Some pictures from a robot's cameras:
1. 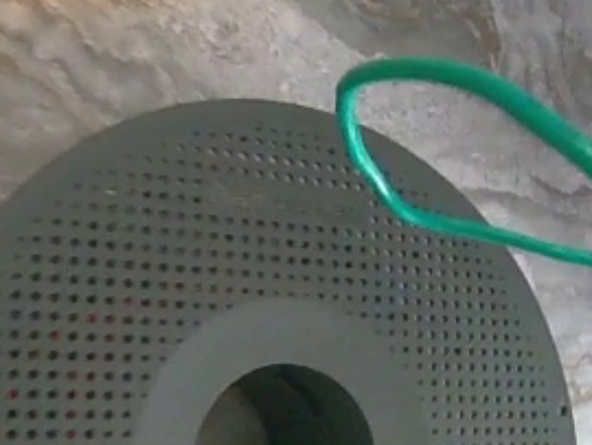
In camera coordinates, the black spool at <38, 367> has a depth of 19.4 cm.
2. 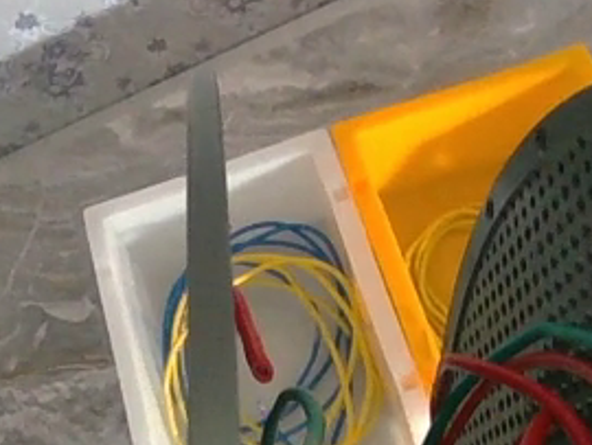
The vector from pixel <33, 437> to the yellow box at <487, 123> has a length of 28.0 cm.
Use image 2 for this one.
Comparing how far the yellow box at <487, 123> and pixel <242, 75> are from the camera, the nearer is the yellow box at <487, 123>.
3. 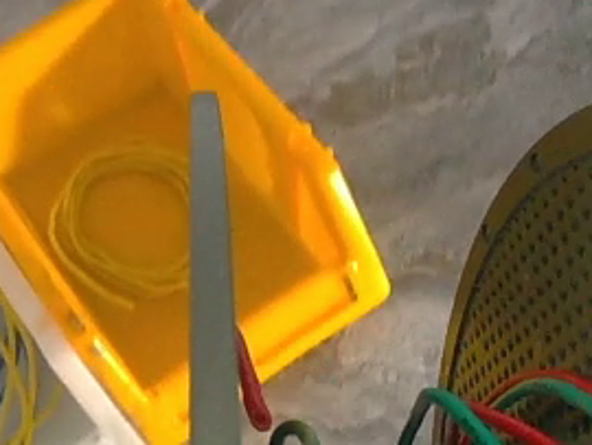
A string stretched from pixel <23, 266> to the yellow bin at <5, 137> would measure 9.9 cm.
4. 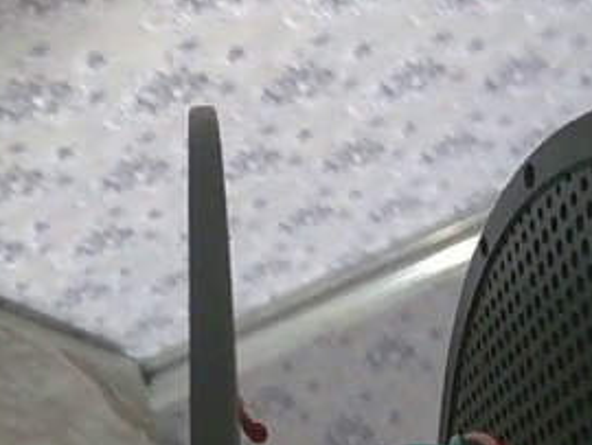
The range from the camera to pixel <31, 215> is 60.4 cm.
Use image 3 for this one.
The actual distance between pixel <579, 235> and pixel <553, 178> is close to 1.4 cm.
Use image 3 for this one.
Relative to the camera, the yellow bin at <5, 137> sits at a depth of 40.2 cm.
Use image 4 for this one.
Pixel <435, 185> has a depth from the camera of 76.4 cm.
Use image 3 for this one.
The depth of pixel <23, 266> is 32.8 cm.
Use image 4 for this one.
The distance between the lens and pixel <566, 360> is 14.6 cm.
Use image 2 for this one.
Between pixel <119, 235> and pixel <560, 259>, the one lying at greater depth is pixel <119, 235>.
